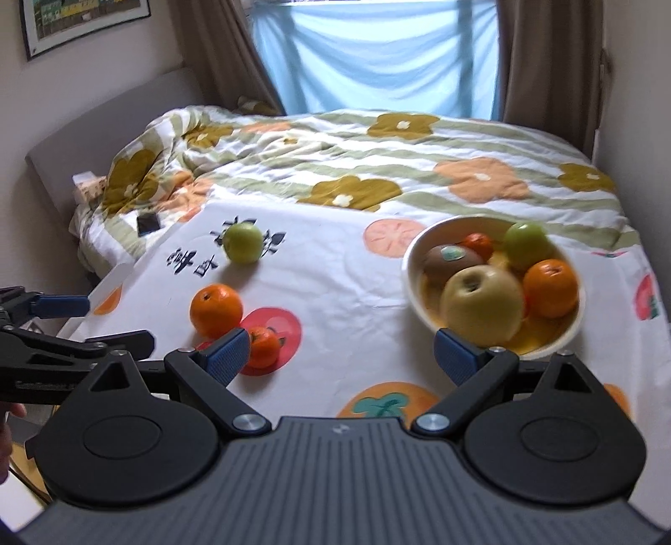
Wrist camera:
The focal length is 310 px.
Input: In this picture, how far from the camera is the surface at 515,134?
Output: 97.7cm.
Input: In this picture, how far from the camera is the surface at 603,190?
Output: 65.9cm.
Input: In this picture, how far from the camera is the surface at 553,202?
Output: 69.0cm.
Input: In this picture, how far from the camera is the surface at 453,260?
Output: 28.6cm.
Input: In this picture, how far from the camera is the surface at 560,338?
Output: 22.0cm.
Input: In this picture, how far from the camera is the surface at 528,83?
Output: 101.6cm.
Input: Looking at this photo, what's the depth of the surface at 118,169?
Output: 90.5cm.
